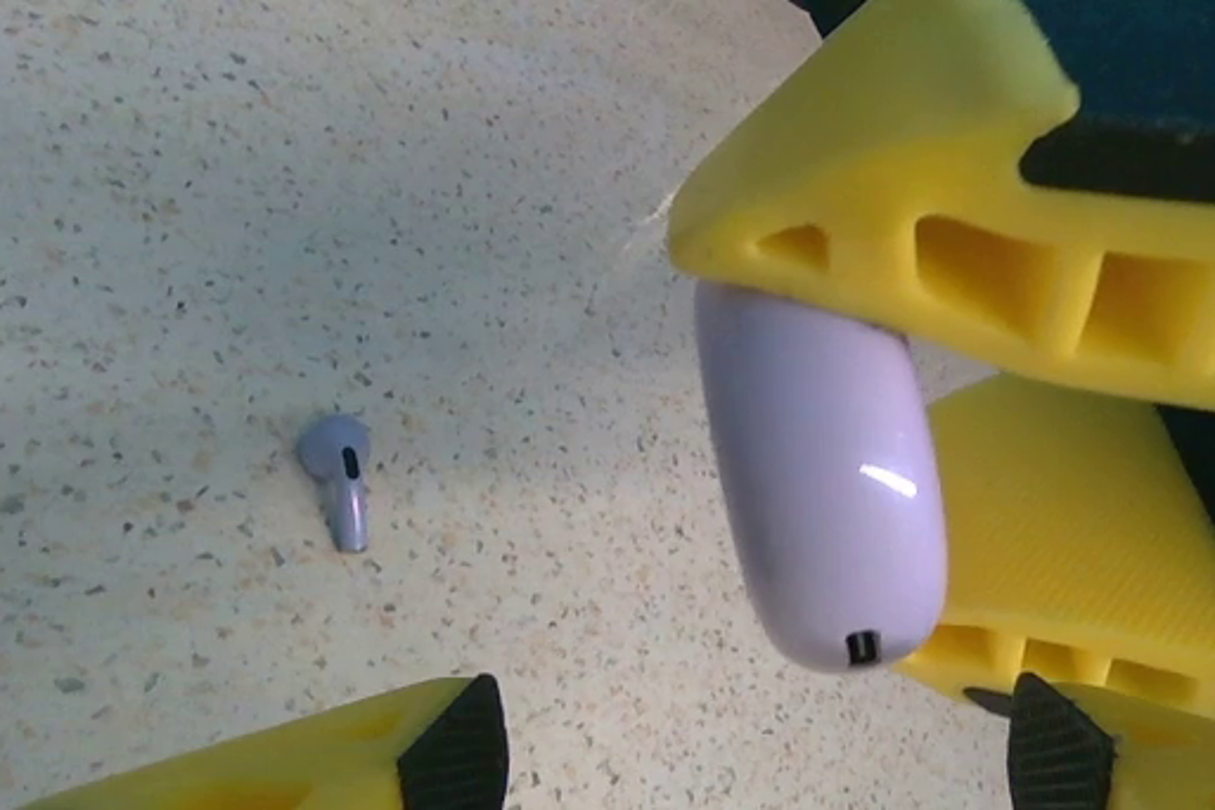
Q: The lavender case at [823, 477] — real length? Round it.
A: about 3 centimetres
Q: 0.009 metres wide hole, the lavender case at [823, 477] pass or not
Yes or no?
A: no
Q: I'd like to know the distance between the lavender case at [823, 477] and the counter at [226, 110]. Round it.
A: about 24 centimetres
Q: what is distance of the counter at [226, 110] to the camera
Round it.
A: about 25 centimetres
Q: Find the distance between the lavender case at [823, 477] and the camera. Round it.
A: about 8 centimetres
